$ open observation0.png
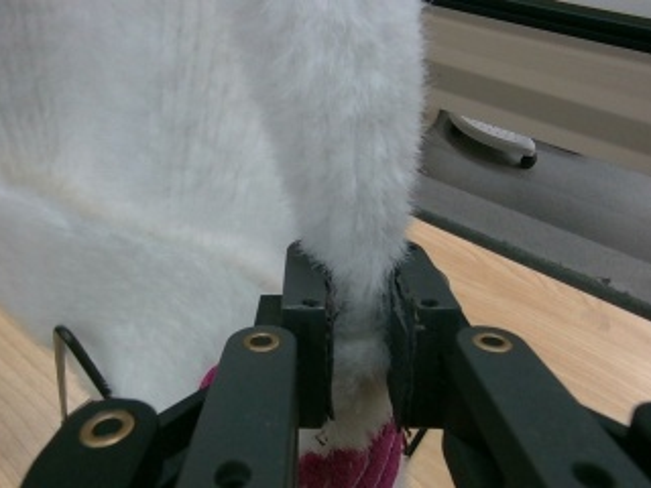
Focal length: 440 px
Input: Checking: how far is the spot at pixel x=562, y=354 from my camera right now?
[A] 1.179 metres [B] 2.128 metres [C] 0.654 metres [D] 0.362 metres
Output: D
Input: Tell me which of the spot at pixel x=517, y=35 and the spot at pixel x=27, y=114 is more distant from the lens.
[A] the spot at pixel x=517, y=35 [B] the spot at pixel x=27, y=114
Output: A
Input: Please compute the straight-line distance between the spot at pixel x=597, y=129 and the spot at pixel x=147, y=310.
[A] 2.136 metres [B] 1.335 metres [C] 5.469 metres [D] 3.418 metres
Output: B
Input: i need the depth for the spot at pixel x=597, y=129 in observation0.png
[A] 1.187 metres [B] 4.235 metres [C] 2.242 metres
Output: A
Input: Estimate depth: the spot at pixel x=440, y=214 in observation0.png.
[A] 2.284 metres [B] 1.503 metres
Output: B
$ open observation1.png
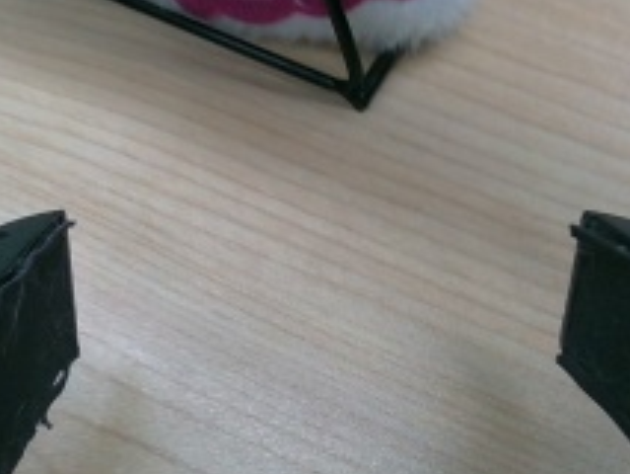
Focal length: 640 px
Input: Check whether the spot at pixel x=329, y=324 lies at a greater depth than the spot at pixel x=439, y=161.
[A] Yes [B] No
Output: B
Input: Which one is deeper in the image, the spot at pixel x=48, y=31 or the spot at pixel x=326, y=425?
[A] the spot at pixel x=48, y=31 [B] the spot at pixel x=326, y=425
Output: A
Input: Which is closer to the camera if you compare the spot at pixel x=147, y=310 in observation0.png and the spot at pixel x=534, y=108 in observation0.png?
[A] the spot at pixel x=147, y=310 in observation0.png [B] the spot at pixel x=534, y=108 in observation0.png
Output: A
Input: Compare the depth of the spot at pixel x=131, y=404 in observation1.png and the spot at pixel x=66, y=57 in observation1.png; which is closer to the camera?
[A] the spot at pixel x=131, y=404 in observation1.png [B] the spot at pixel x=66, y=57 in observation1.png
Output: A
